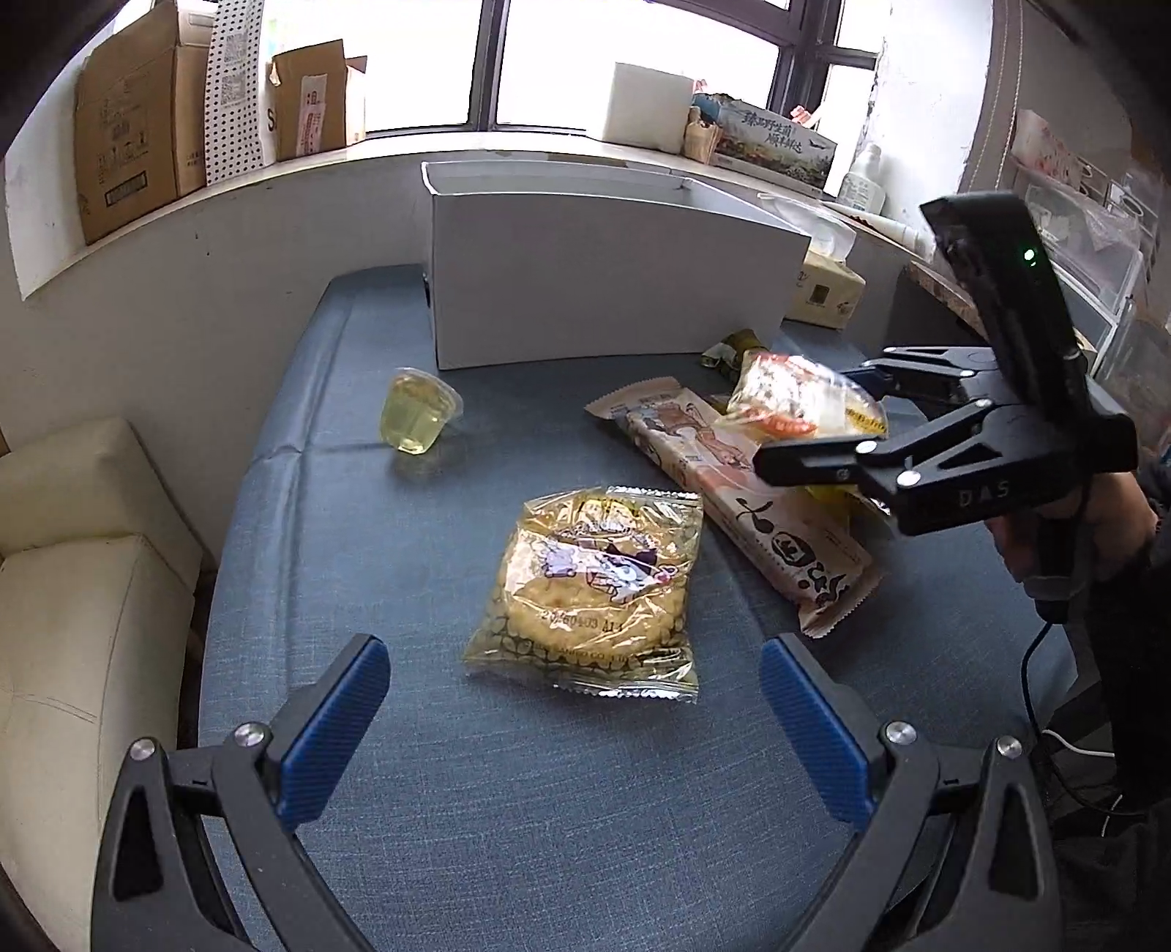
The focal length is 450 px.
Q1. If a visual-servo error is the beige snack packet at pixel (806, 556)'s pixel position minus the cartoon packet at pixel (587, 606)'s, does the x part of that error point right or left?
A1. right

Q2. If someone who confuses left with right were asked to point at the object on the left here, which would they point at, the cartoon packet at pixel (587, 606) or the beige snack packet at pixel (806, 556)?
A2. the beige snack packet

